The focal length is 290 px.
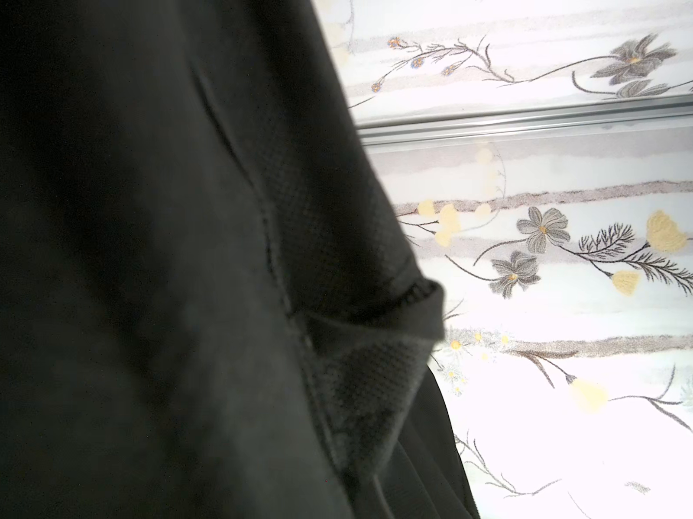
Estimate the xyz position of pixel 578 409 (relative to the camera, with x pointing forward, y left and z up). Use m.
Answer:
(0.597, -0.454, -0.276)

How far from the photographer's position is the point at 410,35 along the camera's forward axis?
1.421ft

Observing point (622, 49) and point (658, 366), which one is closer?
point (622, 49)

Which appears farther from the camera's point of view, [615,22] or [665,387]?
[665,387]

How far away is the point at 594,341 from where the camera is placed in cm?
60.1

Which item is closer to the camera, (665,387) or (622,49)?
(622,49)

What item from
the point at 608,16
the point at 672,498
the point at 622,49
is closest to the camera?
the point at 608,16

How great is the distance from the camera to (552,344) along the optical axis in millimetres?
610

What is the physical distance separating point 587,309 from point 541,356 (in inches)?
4.89

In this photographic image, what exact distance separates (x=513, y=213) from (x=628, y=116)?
0.278 m

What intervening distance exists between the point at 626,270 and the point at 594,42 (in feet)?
1.315

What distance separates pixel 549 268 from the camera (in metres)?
0.620

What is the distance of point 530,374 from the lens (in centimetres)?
61.2

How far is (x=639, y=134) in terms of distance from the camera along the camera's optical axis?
61.6 cm

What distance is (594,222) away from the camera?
61.5 cm

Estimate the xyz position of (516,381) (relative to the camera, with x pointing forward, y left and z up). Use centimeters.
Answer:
(61.5, -34.5, -23.3)

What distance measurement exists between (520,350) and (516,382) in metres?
0.062

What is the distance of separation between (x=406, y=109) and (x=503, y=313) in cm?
44.6

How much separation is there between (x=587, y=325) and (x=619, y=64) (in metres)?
0.443

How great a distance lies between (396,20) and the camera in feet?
1.339

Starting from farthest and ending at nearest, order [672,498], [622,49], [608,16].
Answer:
[672,498]
[622,49]
[608,16]

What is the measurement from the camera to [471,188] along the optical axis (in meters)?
0.649

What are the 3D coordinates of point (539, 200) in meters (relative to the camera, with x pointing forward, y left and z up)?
(0.631, -0.403, 0.116)
